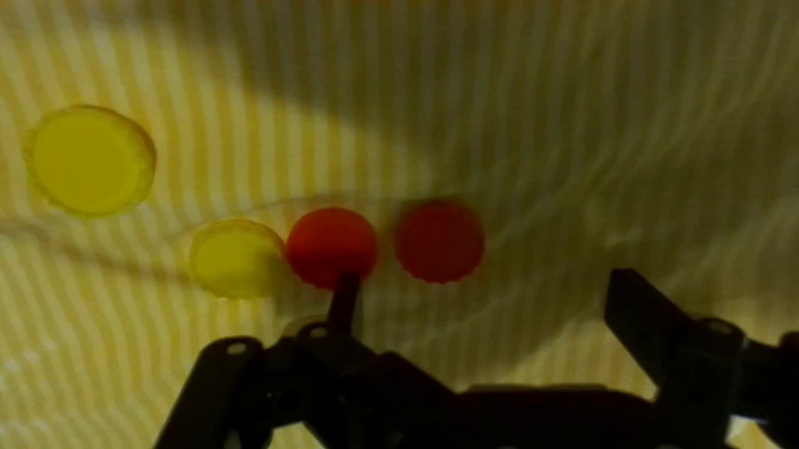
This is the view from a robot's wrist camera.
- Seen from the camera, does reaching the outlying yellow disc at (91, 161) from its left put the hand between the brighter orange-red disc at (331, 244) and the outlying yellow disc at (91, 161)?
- No.
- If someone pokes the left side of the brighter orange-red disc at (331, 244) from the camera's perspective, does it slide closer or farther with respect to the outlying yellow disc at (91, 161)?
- Farther.
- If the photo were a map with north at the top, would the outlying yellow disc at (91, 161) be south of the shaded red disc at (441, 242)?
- No.
